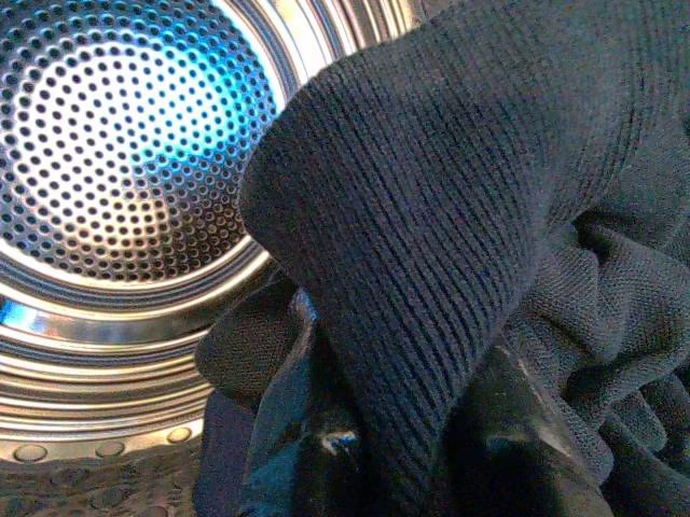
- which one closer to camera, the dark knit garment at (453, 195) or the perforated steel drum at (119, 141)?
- The dark knit garment.
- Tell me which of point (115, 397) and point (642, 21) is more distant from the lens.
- Point (115, 397).
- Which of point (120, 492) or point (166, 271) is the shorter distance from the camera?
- Point (120, 492).
